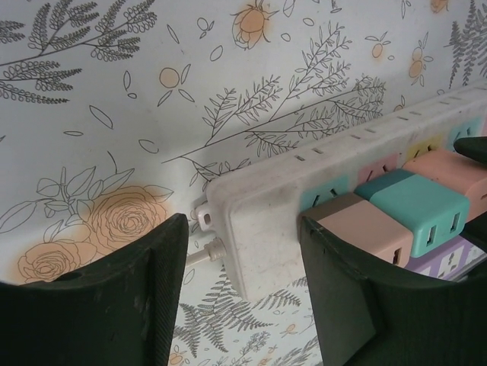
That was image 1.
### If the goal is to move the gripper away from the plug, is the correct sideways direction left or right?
left

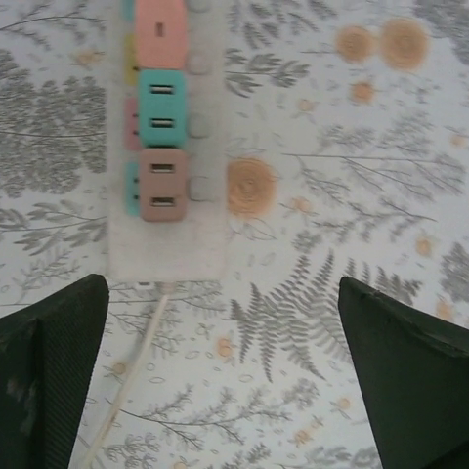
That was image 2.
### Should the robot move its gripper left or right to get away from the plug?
right

